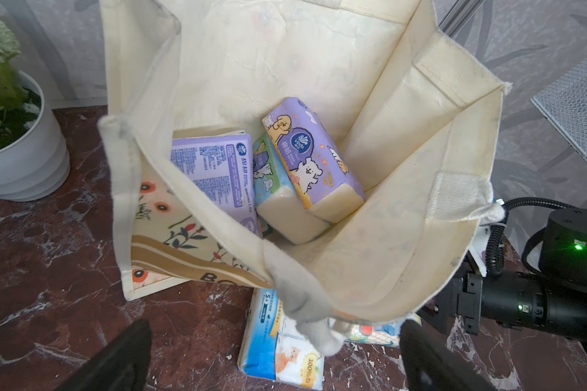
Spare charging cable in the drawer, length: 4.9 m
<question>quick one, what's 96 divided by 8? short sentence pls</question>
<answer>96 divided by 8 is 12.</answer>
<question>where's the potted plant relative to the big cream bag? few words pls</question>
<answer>to the left of the bag</answer>
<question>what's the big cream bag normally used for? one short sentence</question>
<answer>It's normally used for carrying shopping or other items.</answer>
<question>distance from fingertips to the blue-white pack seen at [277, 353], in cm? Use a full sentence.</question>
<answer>The separation between the fingertips and the blue-white pack seen at [277, 353] measures 20.5 cm.</answer>
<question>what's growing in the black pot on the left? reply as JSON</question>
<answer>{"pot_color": "white", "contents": "green plant", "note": "the pot is white, not black"}</answer>
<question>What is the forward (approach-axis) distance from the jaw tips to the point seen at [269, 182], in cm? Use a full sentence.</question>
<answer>In the pointing direction, the distance still to close between the jaws and the point seen at [269, 182] is 20.5 cm.</answer>
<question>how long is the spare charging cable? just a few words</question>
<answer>4.9 m</answer>
